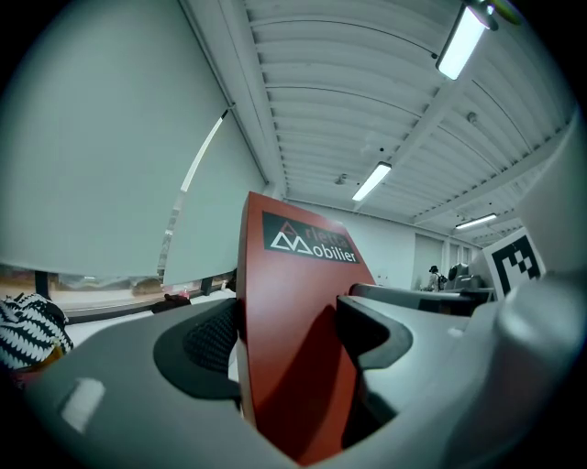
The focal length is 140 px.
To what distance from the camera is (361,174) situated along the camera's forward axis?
232.1 cm

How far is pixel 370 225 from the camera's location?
11.404 feet

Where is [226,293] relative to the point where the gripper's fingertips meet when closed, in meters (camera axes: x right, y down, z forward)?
(-0.957, 0.905, 1.788)

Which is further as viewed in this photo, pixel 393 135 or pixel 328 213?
pixel 328 213

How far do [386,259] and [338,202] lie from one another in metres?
2.017

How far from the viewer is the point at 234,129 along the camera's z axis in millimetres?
1355

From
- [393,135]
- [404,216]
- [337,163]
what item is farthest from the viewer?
[404,216]

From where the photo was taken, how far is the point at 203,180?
1158mm

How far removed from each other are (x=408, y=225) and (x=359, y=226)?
165.2cm

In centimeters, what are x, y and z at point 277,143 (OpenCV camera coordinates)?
(-17.9, -144.8, 204.6)

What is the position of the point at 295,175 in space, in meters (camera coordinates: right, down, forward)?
(0.166, -1.247, 2.954)

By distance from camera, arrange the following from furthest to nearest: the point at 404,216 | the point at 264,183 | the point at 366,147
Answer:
1. the point at 404,216
2. the point at 264,183
3. the point at 366,147

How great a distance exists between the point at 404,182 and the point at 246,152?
2856mm

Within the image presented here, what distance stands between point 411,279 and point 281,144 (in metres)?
4.595

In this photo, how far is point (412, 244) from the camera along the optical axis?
10.481 feet

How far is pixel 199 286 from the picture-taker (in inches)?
61.76

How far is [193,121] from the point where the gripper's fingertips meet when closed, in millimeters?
1424

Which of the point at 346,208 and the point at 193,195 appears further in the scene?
the point at 346,208

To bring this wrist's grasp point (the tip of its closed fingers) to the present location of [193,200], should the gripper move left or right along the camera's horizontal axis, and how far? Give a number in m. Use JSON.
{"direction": "left", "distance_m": 0.870}

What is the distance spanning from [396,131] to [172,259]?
283.2 cm

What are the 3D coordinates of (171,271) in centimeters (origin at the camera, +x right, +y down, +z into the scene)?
(-100.8, 35.4, 96.3)

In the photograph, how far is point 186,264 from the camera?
3.738 feet

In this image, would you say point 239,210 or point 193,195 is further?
point 239,210

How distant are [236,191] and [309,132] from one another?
4.483 ft

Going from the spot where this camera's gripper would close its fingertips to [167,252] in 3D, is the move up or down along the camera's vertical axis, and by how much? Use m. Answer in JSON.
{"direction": "down", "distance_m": 0.120}

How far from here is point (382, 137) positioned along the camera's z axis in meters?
1.444

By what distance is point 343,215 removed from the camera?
11.940 feet
